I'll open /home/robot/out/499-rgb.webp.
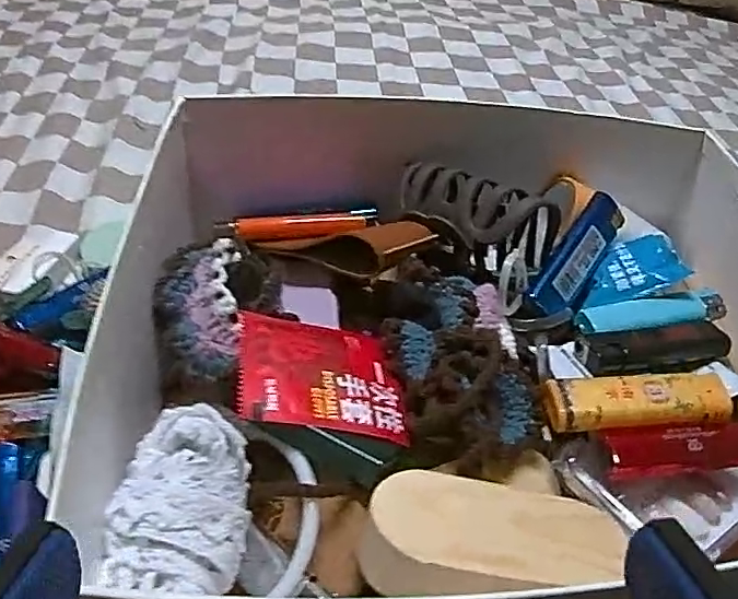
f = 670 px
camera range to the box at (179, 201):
33.6 cm
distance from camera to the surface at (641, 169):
37.2 cm
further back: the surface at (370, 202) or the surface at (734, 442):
The surface at (370, 202)
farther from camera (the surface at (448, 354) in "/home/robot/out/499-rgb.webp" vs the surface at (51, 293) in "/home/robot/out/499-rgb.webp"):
The surface at (51, 293) in "/home/robot/out/499-rgb.webp"
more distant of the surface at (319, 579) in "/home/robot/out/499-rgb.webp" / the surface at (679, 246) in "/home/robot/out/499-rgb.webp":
The surface at (679, 246) in "/home/robot/out/499-rgb.webp"
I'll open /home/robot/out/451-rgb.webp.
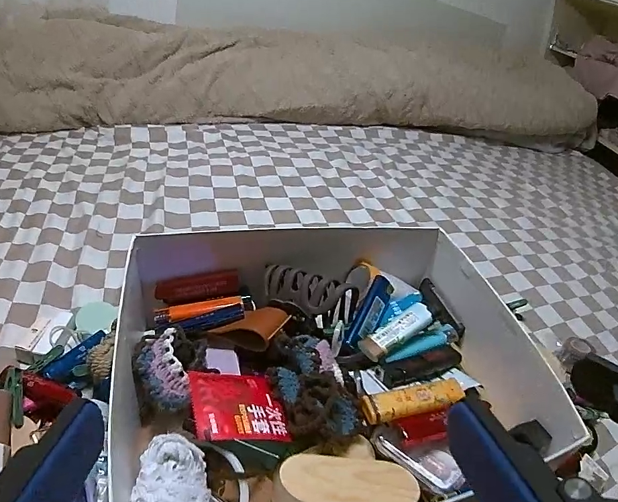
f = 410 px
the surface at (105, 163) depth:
68.5 cm
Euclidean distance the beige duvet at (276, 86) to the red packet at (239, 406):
85.2 cm
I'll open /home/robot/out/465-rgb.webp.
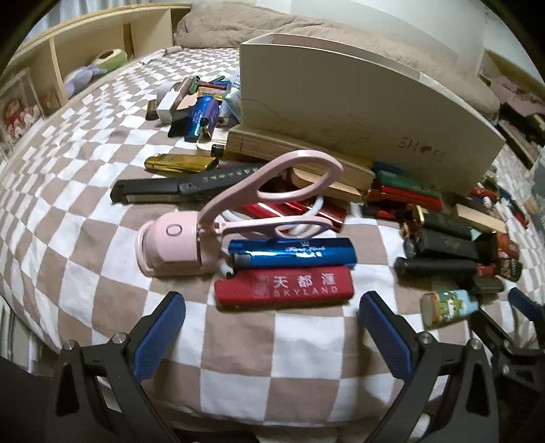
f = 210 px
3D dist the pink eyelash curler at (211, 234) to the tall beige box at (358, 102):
15.0 cm
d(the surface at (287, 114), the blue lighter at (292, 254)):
11.6 cm
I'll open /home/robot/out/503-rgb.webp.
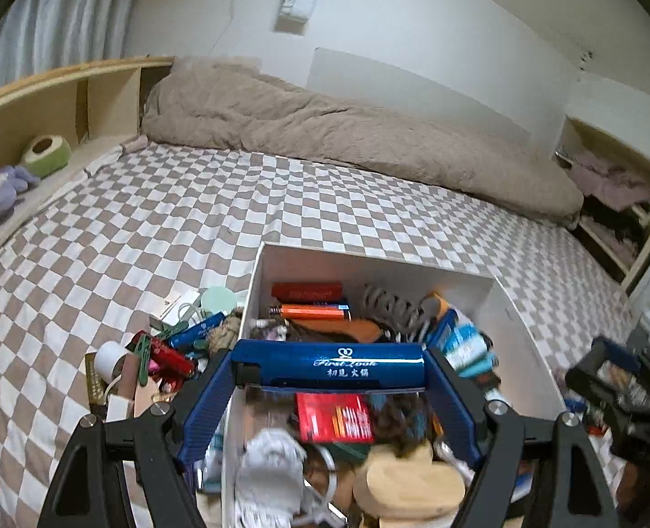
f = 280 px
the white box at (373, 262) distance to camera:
30.1 cm
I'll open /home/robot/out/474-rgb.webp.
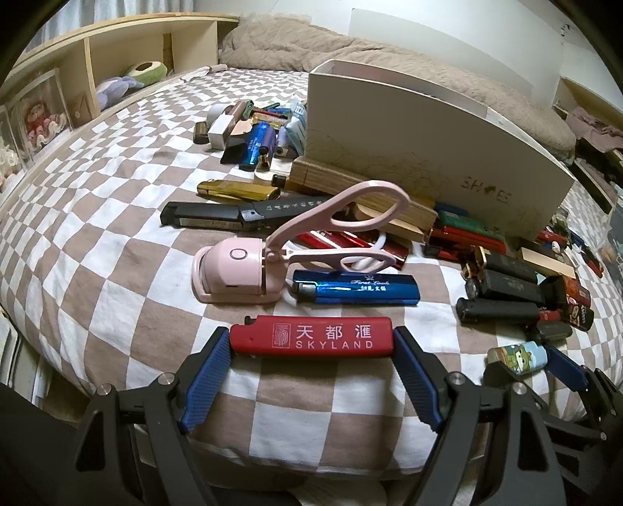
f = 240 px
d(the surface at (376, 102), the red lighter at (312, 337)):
16.5 cm
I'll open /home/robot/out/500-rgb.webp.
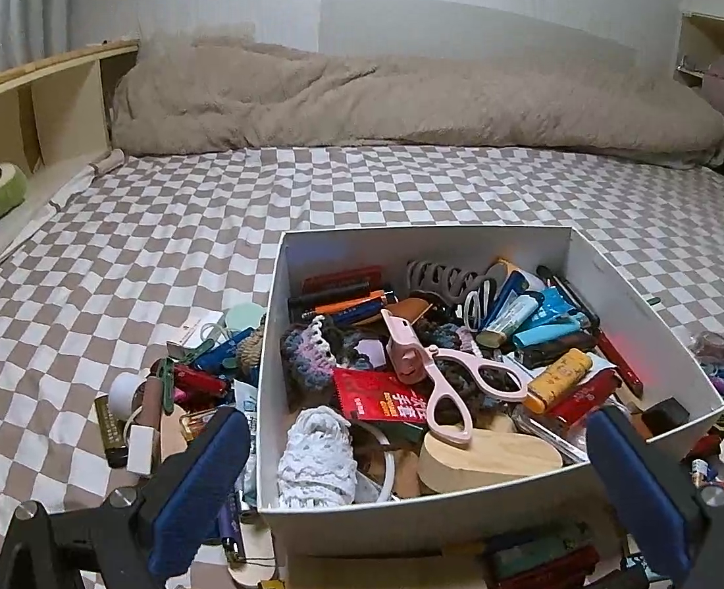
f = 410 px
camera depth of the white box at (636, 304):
29.3 cm
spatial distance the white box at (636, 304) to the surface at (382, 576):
29.6 cm
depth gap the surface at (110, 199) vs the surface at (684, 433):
48.1 cm
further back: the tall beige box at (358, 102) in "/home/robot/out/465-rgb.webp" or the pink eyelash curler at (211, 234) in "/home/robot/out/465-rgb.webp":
The tall beige box
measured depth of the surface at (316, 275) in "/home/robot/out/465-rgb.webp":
11.7 cm
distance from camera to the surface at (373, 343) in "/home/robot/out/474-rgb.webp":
9.9 cm
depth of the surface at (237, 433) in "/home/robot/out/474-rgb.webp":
9.4 cm
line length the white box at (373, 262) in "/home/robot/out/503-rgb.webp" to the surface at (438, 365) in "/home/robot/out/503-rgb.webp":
21.5 cm
